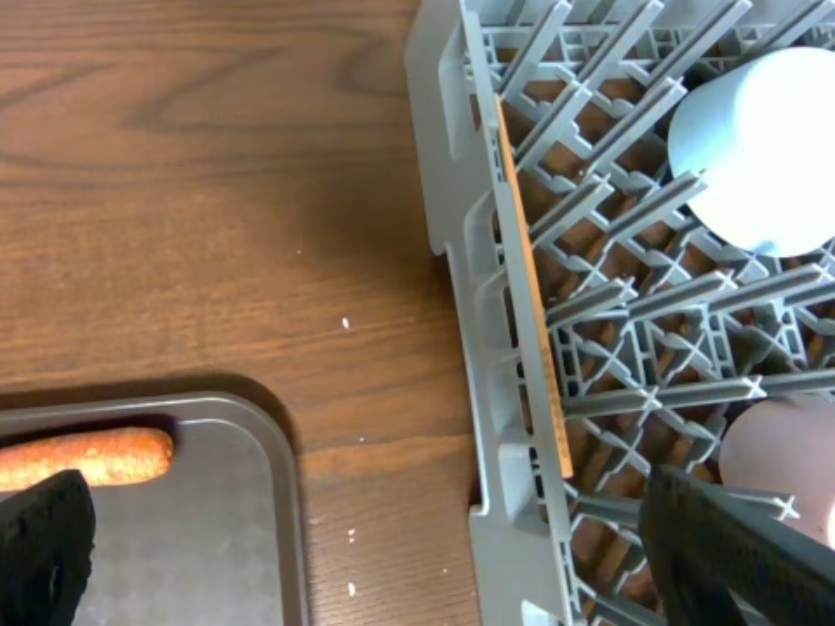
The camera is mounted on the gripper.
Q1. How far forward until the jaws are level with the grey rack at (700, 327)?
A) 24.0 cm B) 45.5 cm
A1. A

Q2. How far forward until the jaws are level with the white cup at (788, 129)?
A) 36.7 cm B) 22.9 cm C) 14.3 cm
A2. B

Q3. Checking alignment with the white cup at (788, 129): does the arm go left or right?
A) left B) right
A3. B

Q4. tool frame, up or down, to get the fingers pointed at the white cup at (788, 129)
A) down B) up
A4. B

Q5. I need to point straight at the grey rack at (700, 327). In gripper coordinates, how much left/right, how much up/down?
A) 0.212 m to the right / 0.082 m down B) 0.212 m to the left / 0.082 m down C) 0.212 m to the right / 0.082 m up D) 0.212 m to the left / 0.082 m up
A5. A

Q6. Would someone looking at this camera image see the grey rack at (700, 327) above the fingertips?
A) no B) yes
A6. B

